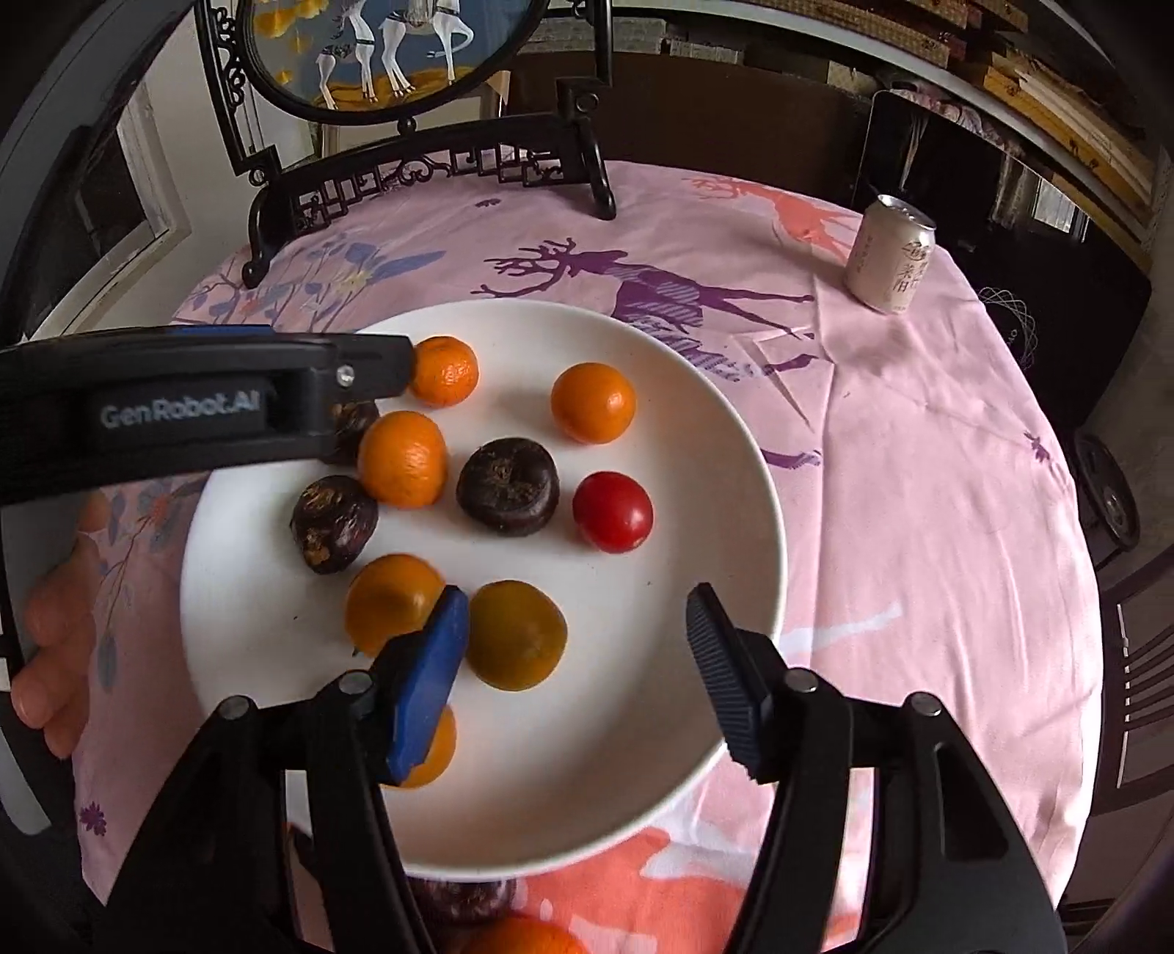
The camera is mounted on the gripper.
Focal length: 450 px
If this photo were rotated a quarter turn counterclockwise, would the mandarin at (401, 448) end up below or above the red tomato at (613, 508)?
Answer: below
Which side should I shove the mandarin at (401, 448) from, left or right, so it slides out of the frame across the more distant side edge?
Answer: left
